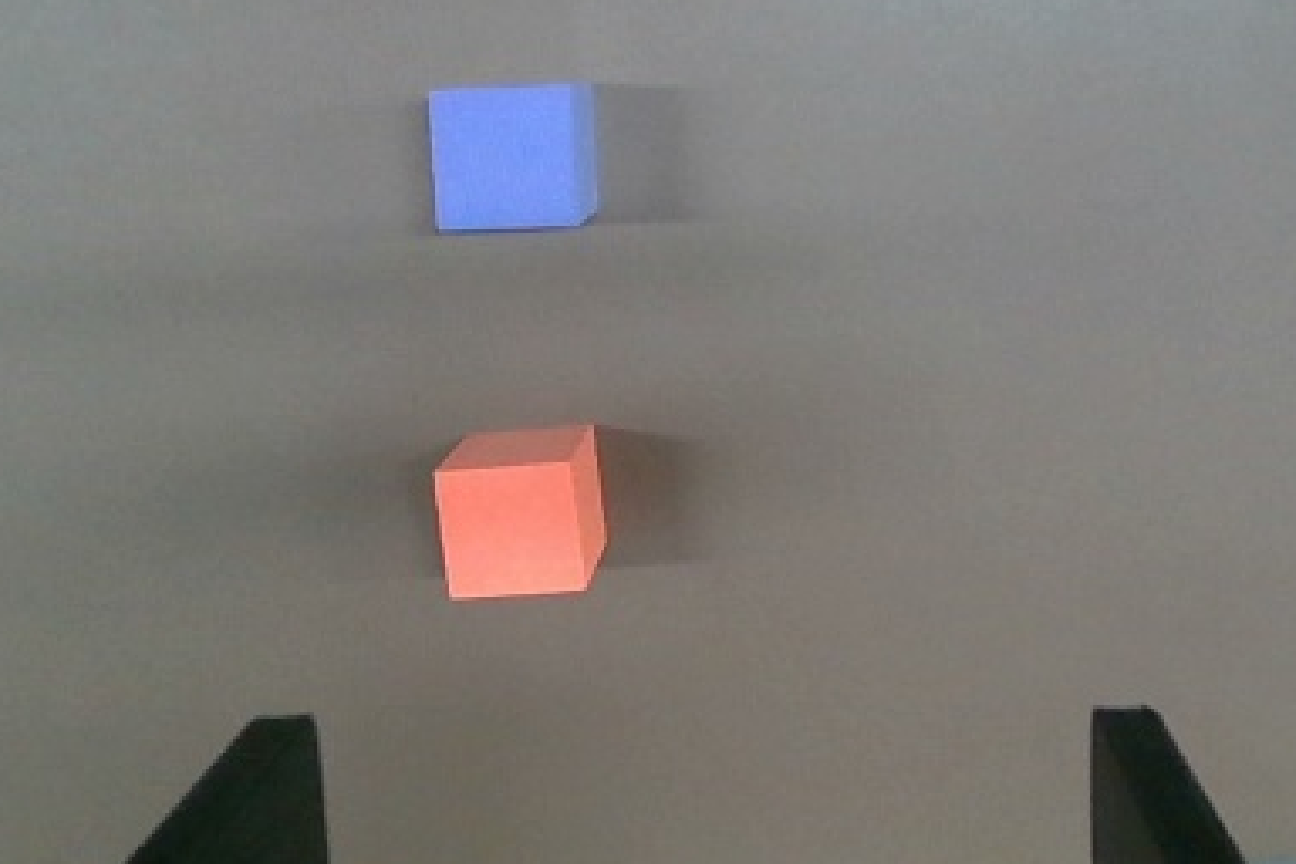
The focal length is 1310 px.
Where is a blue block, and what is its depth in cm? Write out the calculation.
Position in the image: (511, 143)
Edge pixels: (510, 90), (516, 228)
Size in pixels = √((516 - 510)² + (228 - 90)²) = 138 px
Physical size ≈ 5.8 cm
Depth = focal length × physical size / size in pixels = 1310 × 5.8 / 138 = 55.1 cm
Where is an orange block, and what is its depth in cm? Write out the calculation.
Position in the image: (521, 497)
Edge pixels: (441, 519), (602, 506)
Size in pixels = √((602 - 441)² + (519 - 506)²) = 162 px
Physical size ≈ 7.2 cm
Depth = focal length × physical size / size in pixels = 1310 × 7.2 / 162 = 58.2 cm
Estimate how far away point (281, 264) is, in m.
0.618
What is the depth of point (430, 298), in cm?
61.9
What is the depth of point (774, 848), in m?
0.666
